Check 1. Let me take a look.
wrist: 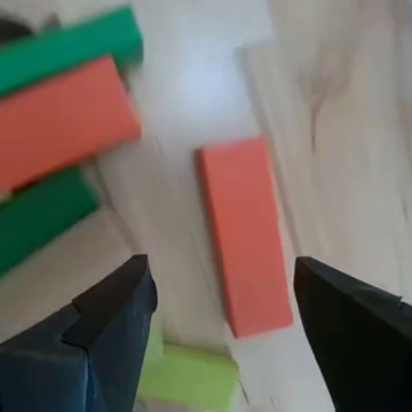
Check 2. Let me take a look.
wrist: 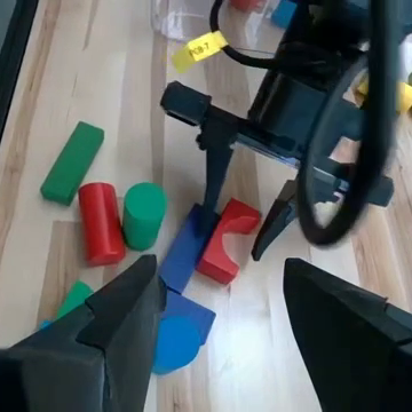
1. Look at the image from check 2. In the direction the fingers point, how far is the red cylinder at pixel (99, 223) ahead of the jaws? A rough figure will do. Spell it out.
One hundred fifty-nine millimetres.
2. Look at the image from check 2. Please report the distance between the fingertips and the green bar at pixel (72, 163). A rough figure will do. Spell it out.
Two hundred thirty-four millimetres.
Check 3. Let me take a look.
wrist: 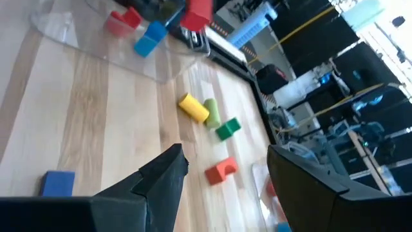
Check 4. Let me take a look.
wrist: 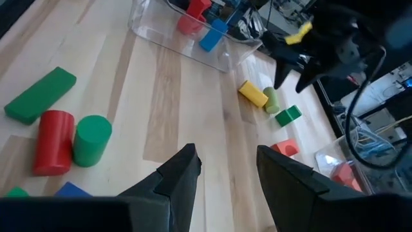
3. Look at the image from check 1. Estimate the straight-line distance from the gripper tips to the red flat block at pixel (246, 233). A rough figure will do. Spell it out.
Fifty-nine millimetres.
